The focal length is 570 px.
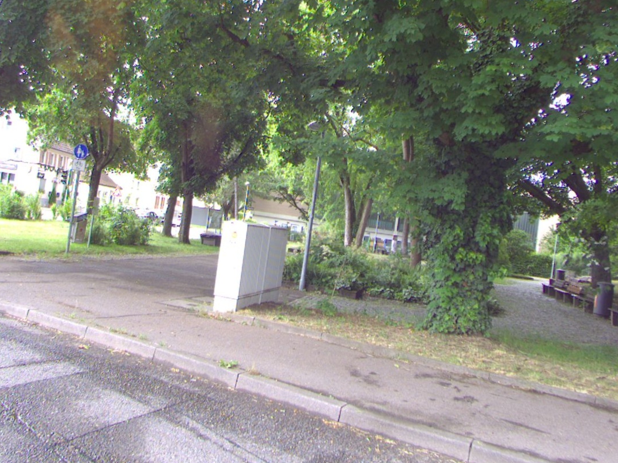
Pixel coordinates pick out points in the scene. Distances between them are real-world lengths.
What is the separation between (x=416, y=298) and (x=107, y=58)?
9.49 m

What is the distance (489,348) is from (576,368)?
1123 millimetres

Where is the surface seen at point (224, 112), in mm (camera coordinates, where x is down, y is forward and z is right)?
(-4414, 21578, -3267)

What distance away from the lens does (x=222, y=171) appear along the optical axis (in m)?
27.1

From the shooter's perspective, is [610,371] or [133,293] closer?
[610,371]

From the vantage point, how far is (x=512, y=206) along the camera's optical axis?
8607mm

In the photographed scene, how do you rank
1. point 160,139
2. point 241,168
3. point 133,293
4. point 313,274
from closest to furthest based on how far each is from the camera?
point 133,293 → point 313,274 → point 160,139 → point 241,168

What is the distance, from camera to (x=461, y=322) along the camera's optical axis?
8629 mm

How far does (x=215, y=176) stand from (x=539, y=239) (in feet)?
163

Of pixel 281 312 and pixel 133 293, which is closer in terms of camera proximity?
pixel 281 312

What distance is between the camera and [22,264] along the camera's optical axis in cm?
1159

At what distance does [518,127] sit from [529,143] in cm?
124

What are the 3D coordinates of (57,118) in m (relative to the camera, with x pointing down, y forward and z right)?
(-5.13, 25.99, -11.86)

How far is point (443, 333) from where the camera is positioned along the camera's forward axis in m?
8.60

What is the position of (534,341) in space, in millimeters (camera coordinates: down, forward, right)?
(1805, 10004, 3814)

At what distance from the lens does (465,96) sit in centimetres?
639

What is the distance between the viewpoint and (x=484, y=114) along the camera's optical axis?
6.71 metres

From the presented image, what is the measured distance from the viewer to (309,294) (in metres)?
13.7

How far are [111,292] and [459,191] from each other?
578 cm

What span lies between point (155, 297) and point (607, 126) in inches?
278

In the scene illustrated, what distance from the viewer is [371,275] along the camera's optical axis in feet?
53.1

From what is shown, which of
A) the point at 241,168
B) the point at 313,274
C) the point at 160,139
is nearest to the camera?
the point at 313,274

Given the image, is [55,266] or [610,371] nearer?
[610,371]
